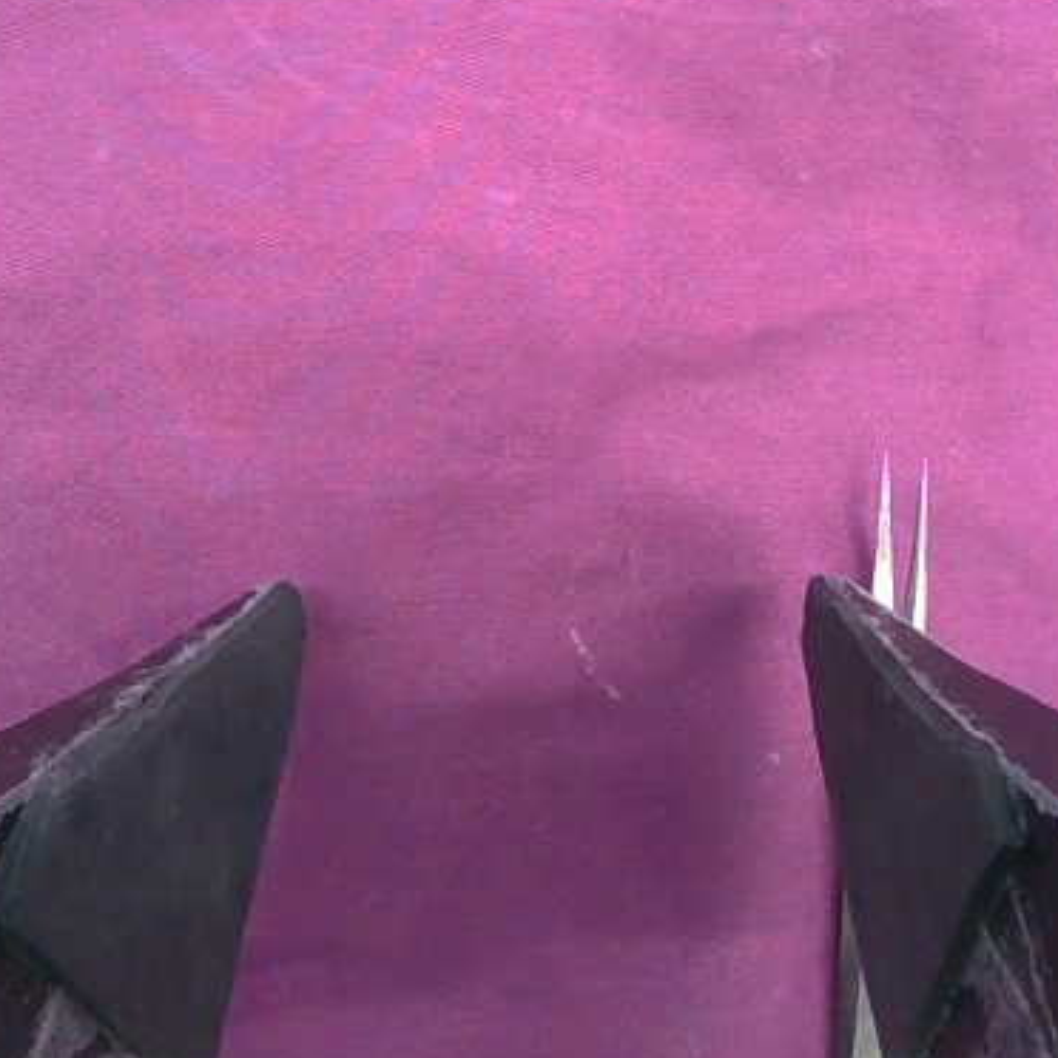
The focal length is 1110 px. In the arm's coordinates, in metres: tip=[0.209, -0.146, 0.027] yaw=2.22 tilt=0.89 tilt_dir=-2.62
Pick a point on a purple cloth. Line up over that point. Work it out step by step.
Purple cloth: pixel (442, 177)
Going straight down, the gripper lands at: (542, 592)
Offset right in the image: about -0.015 m
Offset up in the image: about 0.060 m
Image right, in the arm's axes = (cos(yaw), sin(yaw)) = (cos(2.22), sin(2.22)) = (-0.605, 0.797)
Image up, in the arm's axes = (-sin(yaw), cos(yaw)) = (-0.797, -0.605)
Move = offset right * image right + offset up * image up = -0.015 * (-0.605, 0.797) + 0.060 * (-0.797, -0.605) = (-0.039, -0.048) m
New position = tip + move = (0.209, -0.146) + (-0.039, -0.048) = (0.170, -0.194) m
Distance to move = sqrt((-0.039)^2 + (-0.048)^2) = 0.062 m
Lined up before moving (within 0.02 m)? 0.062 >= 0.02, so no
